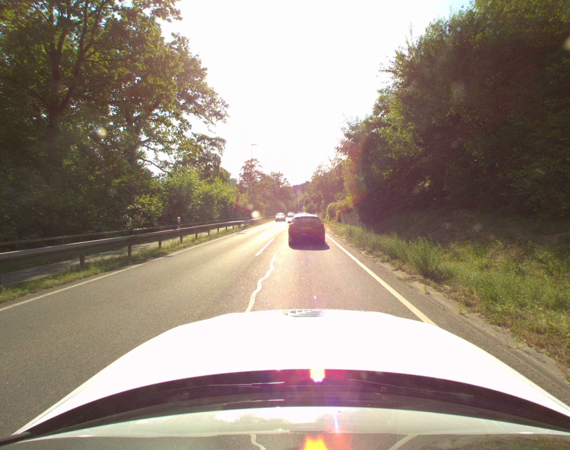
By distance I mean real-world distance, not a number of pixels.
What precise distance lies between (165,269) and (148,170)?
10.4 m

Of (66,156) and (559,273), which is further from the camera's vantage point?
(66,156)

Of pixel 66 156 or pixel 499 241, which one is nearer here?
pixel 499 241

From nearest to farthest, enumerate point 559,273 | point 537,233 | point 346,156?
point 559,273, point 537,233, point 346,156

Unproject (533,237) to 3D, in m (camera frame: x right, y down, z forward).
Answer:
(5.87, 0.30, 5.89)

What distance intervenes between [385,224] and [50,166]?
16.8 metres

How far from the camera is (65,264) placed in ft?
29.3

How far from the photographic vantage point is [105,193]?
13.4 metres

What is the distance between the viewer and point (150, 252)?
10.3 m

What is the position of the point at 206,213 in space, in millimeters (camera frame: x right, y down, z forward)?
(-7754, -1168, 26755)

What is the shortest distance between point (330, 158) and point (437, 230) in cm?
5148

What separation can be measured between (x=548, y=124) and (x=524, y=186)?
5.15ft

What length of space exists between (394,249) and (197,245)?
8.98 m

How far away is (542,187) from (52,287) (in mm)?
11393

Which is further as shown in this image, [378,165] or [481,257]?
[378,165]

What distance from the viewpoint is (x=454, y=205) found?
36.3 feet

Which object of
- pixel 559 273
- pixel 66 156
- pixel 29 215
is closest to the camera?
pixel 559 273

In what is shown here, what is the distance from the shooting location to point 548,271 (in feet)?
14.9

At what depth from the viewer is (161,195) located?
716 inches

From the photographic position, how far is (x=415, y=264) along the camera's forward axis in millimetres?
6324

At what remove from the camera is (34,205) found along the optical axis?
32.6ft

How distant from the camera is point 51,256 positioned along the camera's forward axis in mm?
6551

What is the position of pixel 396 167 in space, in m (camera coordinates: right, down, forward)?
(6.97, -3.54, 15.74)
